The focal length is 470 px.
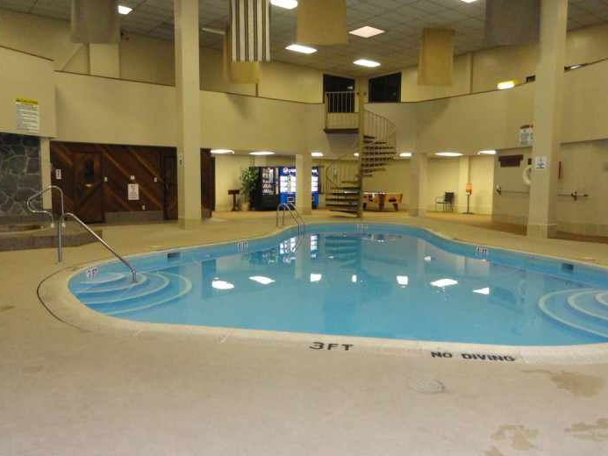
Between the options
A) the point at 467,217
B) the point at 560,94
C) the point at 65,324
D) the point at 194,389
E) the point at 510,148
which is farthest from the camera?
the point at 467,217

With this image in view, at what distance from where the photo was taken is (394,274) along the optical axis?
7.08 meters

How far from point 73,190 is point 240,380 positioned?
1057cm

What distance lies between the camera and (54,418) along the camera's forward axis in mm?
2101

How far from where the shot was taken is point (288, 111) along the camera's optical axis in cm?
1448

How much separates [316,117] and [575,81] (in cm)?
734

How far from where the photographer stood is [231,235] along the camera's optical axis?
9595mm

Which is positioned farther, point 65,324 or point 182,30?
point 182,30

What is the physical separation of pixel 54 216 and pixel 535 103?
35.8 ft

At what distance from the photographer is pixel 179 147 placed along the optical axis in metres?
10.8

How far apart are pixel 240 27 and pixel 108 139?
446 centimetres

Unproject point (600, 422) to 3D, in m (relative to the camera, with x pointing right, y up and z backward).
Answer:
(1.34, -0.87, -2.11)

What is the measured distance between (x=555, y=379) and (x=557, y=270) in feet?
16.2

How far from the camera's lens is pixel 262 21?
936 cm

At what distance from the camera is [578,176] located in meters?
10.6

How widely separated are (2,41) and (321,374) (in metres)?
13.3

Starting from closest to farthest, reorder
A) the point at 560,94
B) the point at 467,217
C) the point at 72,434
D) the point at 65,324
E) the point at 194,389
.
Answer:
1. the point at 72,434
2. the point at 194,389
3. the point at 65,324
4. the point at 560,94
5. the point at 467,217

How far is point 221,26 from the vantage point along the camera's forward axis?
13.5m

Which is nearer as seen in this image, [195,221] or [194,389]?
[194,389]

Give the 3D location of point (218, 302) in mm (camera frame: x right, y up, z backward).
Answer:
(-990, -862, -5450)

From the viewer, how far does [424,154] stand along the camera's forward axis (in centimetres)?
1515

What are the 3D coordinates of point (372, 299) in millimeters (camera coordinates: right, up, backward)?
(820, -857, -5616)
